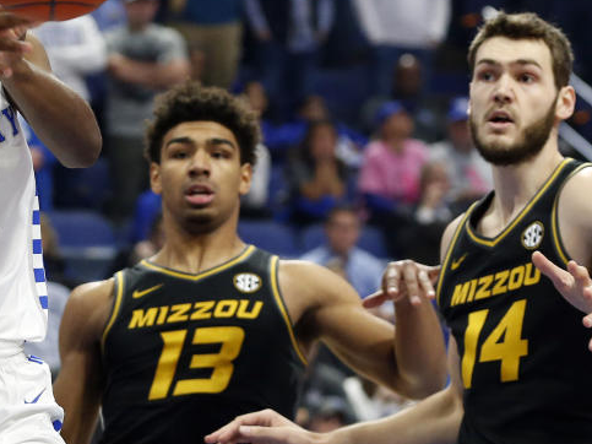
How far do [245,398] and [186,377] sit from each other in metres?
0.22

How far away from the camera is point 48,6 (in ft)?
14.7

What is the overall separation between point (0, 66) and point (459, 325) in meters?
2.07

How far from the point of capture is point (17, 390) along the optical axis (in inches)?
186

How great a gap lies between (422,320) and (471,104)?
2.63 feet

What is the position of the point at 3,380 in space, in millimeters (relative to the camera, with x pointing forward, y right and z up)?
(4722, -821, -446)

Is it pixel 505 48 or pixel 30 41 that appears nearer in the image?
pixel 30 41

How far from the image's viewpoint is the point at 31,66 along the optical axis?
459 cm

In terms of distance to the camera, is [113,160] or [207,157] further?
[113,160]

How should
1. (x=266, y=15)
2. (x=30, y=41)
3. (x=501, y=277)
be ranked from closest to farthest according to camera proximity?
(x=30, y=41) < (x=501, y=277) < (x=266, y=15)

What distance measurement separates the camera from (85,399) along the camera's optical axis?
6.18m

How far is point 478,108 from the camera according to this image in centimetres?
565

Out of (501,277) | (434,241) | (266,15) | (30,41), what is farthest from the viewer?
(266,15)

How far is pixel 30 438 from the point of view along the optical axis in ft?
15.4

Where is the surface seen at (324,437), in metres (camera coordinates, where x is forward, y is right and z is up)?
(5.83, 0.10, -0.74)

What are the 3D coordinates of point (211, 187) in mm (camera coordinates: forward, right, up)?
(6249, -313, 129)

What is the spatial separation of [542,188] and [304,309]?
3.67 ft

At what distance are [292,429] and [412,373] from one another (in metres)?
0.66

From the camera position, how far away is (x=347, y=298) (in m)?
6.25

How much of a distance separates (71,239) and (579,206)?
7.94 meters

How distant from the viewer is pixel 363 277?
40.0 ft

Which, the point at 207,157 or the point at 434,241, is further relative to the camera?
the point at 434,241

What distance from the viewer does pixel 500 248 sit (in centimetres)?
554
